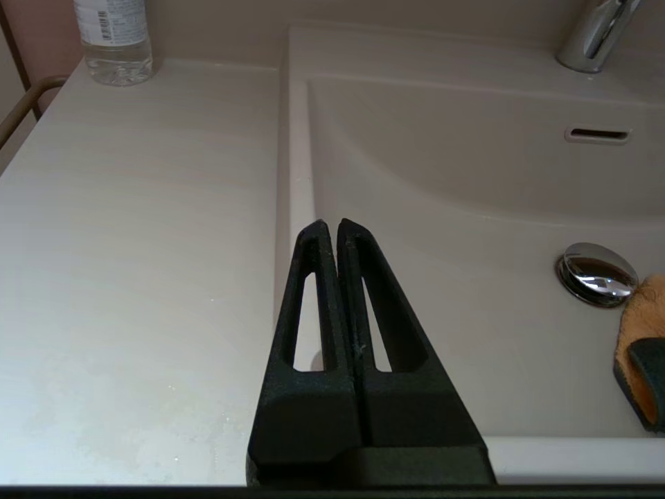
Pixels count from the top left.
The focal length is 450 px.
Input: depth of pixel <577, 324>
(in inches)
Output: roughly 16.2 in
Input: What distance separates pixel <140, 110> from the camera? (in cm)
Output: roughly 42.7 cm
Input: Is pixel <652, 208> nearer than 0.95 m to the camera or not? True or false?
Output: true
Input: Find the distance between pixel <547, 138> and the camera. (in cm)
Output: roughly 46.1 cm
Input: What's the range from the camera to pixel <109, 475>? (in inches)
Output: roughly 8.1 in
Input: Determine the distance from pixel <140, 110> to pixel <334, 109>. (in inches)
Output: roughly 7.5 in
